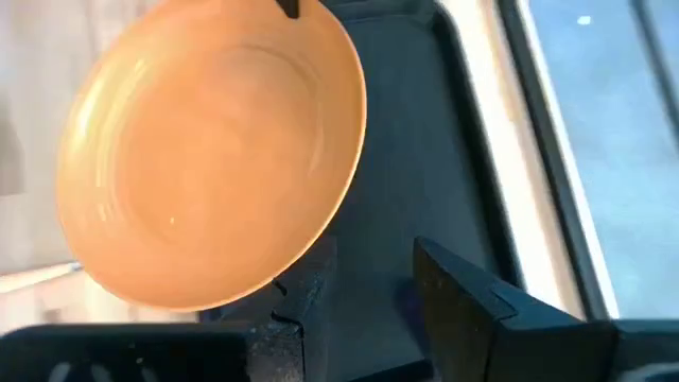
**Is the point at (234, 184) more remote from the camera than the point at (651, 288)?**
Nope.

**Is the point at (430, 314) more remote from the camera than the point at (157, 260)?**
Nope.

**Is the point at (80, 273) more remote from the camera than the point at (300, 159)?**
Yep.

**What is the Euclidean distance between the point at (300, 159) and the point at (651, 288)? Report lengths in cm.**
171.3 centimetres.

